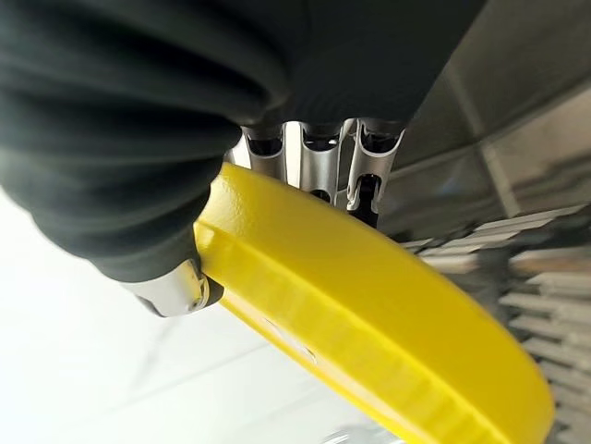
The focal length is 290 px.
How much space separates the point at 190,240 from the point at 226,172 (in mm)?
33

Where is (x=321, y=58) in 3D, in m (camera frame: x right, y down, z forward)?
(0.009, -0.038, 0.062)

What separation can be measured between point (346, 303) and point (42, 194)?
75 millimetres

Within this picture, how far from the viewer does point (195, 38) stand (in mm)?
42

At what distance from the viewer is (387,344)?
8.6cm

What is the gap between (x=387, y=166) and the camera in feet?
0.452

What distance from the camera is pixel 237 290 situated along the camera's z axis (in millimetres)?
104

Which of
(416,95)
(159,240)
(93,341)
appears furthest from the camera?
(93,341)

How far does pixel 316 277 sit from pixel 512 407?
0.243ft

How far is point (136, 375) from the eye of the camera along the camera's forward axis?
1.530 ft

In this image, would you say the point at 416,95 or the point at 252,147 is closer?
the point at 416,95

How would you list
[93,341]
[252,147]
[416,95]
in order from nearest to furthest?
[416,95] < [252,147] < [93,341]

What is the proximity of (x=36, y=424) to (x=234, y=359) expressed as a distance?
1.057 ft

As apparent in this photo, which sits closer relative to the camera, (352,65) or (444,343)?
(352,65)

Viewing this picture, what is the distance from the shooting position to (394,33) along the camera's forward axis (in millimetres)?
60

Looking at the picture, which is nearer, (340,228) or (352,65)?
(352,65)

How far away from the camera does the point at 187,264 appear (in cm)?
8.9

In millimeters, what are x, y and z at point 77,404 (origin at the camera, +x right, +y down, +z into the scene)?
(-322, 262, 460)

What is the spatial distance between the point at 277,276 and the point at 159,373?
0.471m

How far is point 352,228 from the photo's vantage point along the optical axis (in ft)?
0.312

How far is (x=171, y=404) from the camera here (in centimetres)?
47.3

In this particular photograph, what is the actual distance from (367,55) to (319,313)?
69 millimetres

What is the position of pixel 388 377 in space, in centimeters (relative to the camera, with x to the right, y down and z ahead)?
(3.2, 4.2, 8.8)
